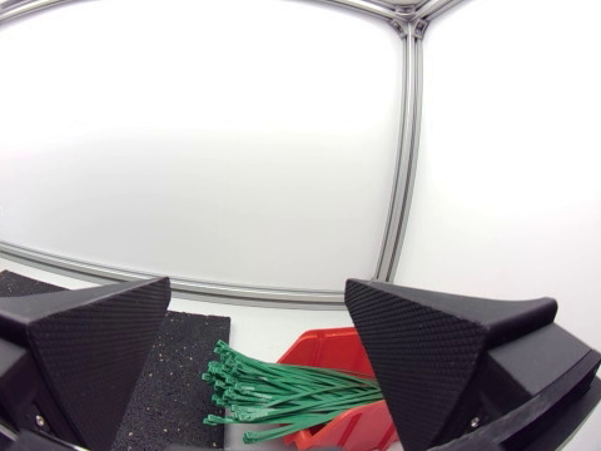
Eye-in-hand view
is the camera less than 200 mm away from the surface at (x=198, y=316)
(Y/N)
N
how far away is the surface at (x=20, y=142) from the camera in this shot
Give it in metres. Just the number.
0.465
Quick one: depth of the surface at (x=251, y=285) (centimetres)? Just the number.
66.5
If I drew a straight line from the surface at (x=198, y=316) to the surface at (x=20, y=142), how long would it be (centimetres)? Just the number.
68.8
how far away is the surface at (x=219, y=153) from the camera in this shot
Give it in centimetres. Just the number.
59.5
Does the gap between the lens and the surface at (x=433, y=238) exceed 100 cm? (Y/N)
N
